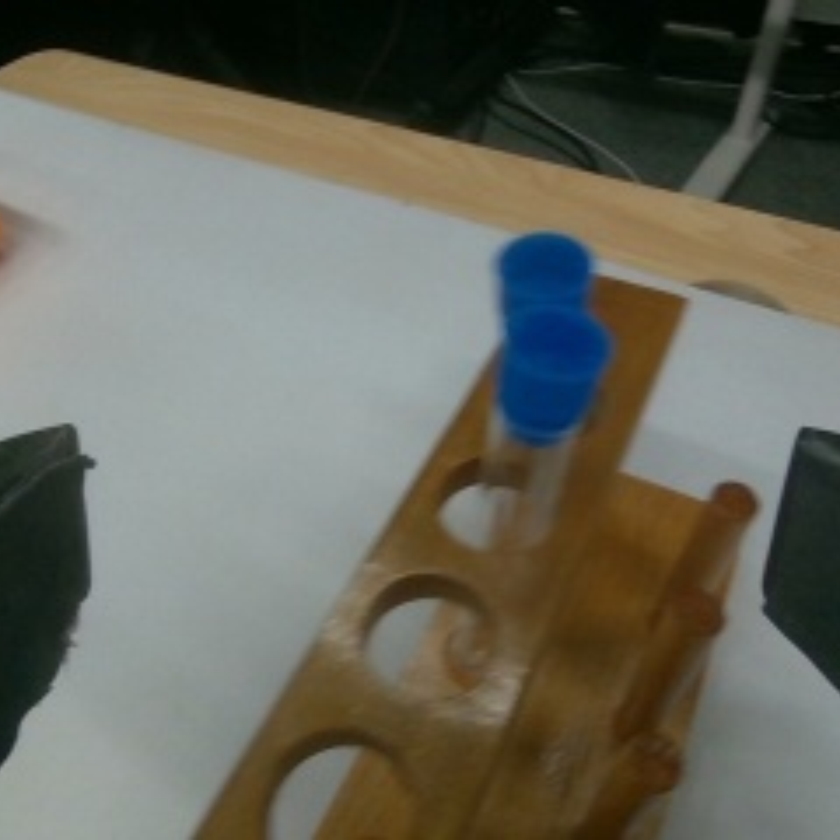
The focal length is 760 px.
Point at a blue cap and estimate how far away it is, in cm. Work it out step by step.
Pixel: (558, 341)
Endpoints: (545, 441), (562, 309)
Apparent size = sqrt((562 - 545)^2 + (441 - 309)^2) = 133 px
True size: about 2.1 cm
Depth = focal length * true size / apparent size = 760 * 2.1 / 133 = 12.0 cm
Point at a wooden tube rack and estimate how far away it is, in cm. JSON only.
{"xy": [495, 761], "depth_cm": 11.6}
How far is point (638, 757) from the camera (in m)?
0.124
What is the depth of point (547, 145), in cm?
161.6
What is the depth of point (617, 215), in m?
0.383
